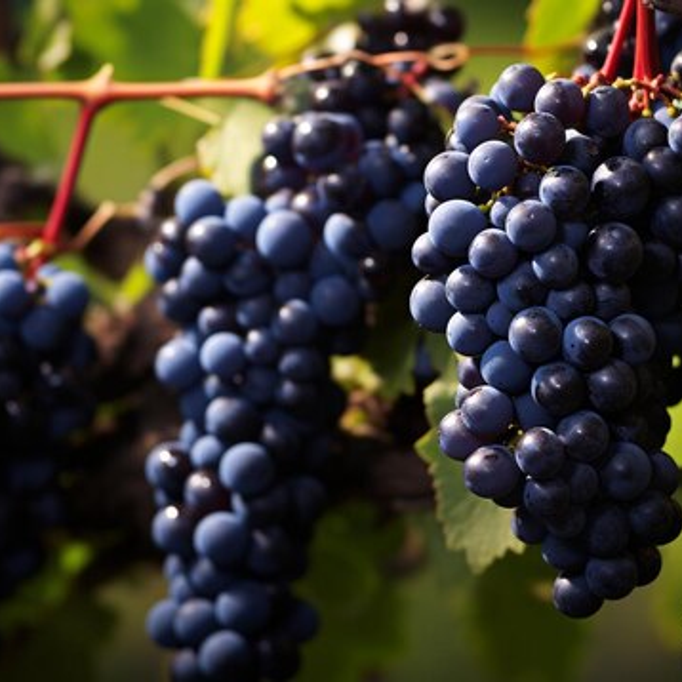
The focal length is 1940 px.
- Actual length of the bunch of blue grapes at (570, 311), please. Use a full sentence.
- Lengthwise, the bunch of blue grapes at (570, 311) comes in at around 15.4 centimetres.
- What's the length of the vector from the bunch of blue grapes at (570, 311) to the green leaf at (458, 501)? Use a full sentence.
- The distance from the bunch of blue grapes at (570, 311) to the green leaf at (458, 501) is 12.1 centimetres.
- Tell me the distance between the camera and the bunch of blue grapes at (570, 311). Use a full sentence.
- The image puts the bunch of blue grapes at (570, 311) at a depth of 56.1 centimetres.
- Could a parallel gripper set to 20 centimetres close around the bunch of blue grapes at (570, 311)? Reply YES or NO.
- YES
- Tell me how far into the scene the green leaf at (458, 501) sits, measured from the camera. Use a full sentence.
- In camera coordinates, the green leaf at (458, 501) has a depth of 66.0 centimetres.
